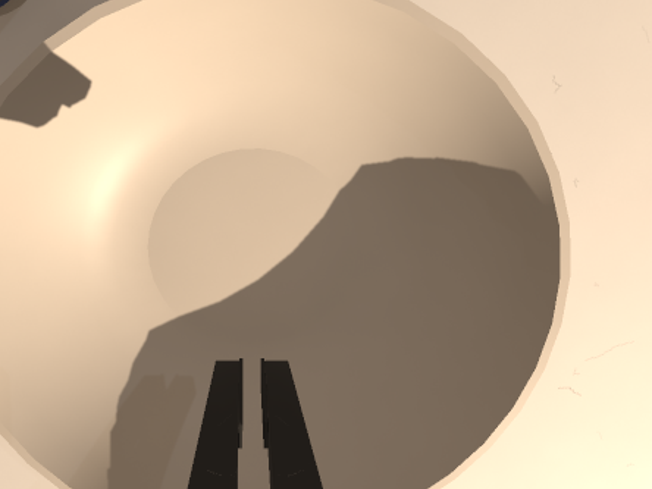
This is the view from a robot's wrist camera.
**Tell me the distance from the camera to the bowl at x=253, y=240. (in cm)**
22.3cm.

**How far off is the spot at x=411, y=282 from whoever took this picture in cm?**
23.0cm.

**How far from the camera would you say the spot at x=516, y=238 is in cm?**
20.0cm.

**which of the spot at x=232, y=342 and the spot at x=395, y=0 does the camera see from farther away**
The spot at x=232, y=342.

